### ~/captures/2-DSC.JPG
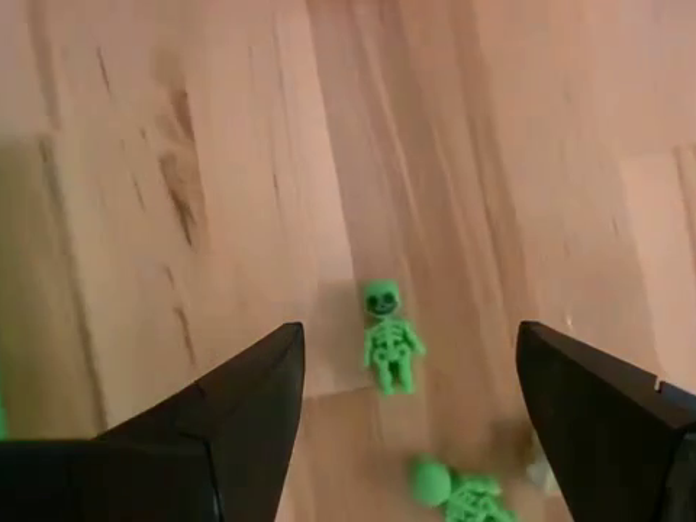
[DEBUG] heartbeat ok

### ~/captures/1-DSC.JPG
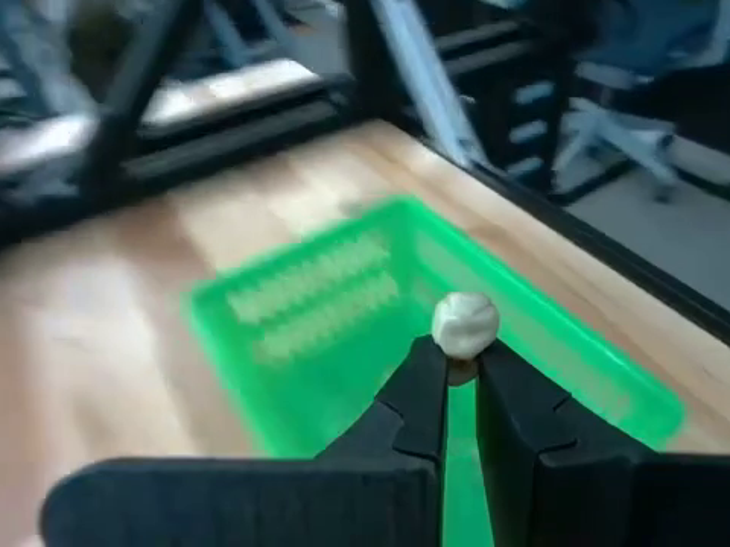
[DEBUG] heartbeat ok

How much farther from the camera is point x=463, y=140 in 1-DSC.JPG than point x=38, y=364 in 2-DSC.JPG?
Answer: 8.2 in
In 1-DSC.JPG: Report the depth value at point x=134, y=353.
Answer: 10.3 in
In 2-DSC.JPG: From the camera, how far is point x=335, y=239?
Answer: 5.9 in
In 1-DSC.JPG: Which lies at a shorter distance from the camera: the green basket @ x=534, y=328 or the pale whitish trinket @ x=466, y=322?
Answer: the pale whitish trinket
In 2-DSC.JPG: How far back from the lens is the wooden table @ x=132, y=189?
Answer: 6.2 in
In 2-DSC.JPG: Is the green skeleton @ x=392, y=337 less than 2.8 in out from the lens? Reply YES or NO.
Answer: NO
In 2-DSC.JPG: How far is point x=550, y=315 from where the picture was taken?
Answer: 5.6 in
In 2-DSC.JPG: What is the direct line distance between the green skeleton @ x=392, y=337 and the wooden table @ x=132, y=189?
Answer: 3.8 in
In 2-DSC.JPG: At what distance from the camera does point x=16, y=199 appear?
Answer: 6.3 in
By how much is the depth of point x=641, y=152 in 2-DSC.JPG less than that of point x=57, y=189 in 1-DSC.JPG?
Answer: 7.7 in
